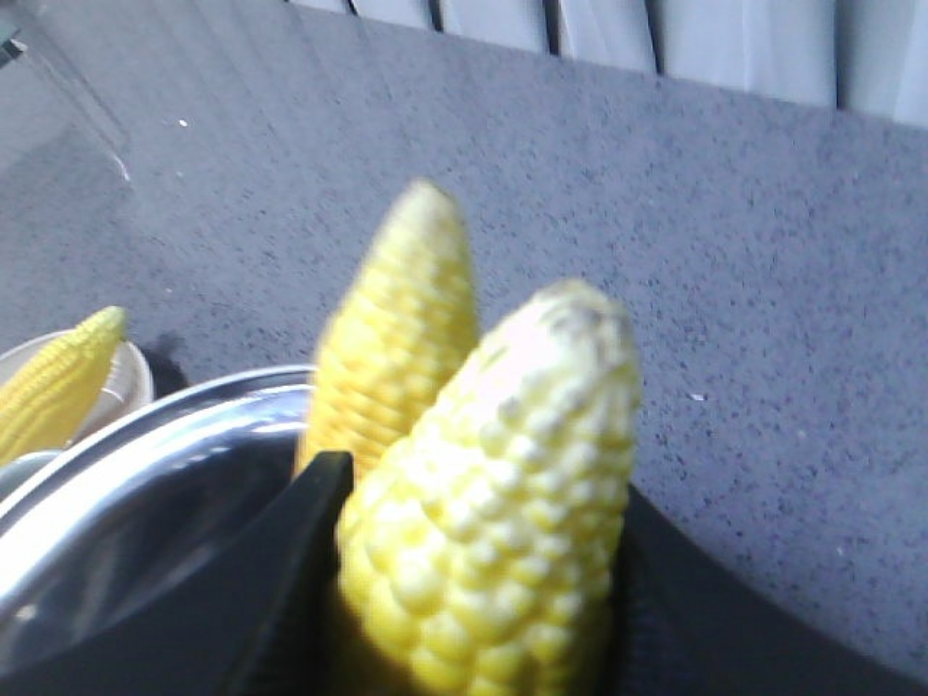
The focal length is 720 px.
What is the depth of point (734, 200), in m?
0.414
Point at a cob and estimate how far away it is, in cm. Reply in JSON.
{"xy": [479, 537], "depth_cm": 7.9}
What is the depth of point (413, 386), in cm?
11.9
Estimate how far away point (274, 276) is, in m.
0.500
